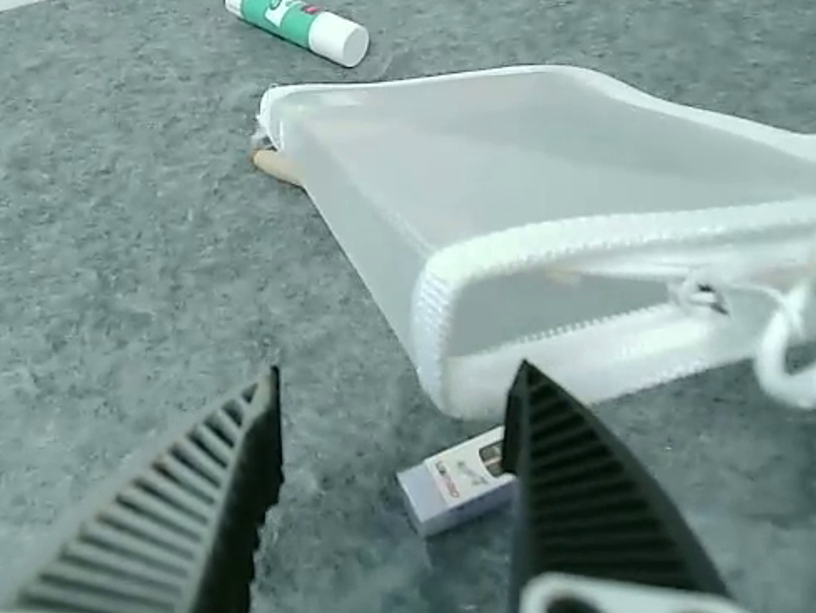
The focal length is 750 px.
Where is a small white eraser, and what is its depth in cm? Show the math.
Pixel: (456, 485)
Endpoints: (447, 450), (476, 515)
Size in the image = √((476 - 447)² + (515 - 450)²) = 71 px
Actual size ≈ 1.9 cm
Distance = focal length · actual size / size in the image = 750 · 1.9 / 71 = 20.1 cm
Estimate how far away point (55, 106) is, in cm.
34.2
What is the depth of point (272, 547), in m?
0.214
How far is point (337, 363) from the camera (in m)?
0.246
